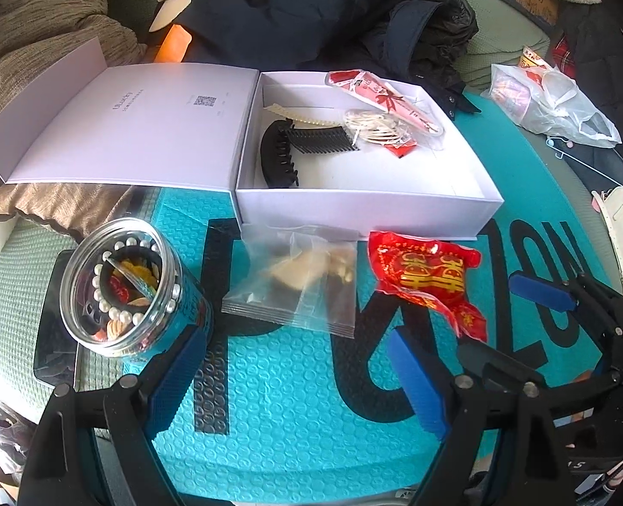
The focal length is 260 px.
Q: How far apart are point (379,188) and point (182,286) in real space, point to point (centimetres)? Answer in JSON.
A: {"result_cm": 20.3}
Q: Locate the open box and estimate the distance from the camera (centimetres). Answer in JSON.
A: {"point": [365, 203], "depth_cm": 17.9}
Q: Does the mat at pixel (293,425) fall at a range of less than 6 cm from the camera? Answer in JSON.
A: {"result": false}
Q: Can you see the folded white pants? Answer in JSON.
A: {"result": false}
